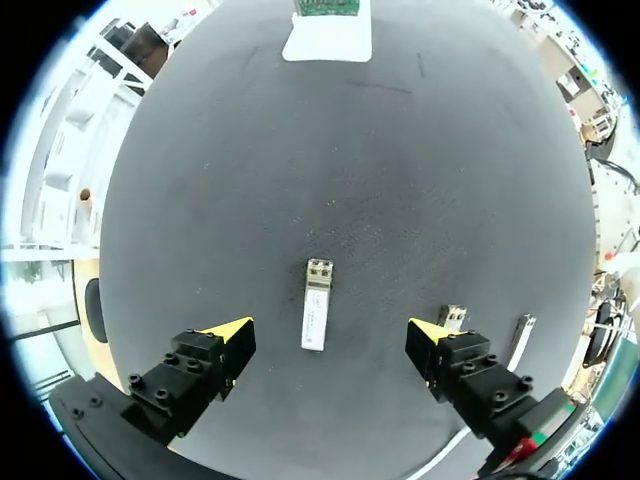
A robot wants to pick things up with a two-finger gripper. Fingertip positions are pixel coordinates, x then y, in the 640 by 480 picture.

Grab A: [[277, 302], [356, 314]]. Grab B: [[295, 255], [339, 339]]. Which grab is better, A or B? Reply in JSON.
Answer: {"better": "A", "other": "slips"}

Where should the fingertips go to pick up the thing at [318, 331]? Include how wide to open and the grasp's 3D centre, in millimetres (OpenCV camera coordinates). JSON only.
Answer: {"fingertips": [[287, 302], [346, 309]], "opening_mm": 37, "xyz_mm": [-8, 38, 126]}

